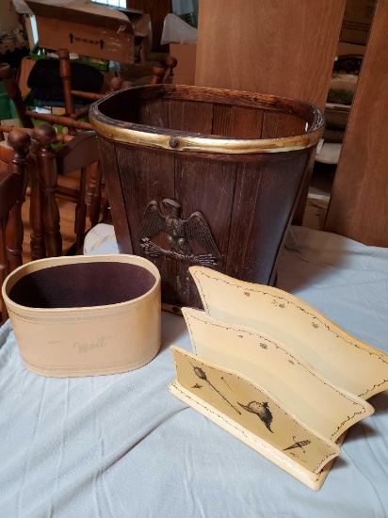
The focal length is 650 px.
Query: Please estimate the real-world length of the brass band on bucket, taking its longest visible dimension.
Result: about 29.1 cm
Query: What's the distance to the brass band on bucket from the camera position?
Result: about 84.1 cm
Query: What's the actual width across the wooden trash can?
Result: about 31.3 cm
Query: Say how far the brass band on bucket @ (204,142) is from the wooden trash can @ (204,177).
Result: about 5.8 cm
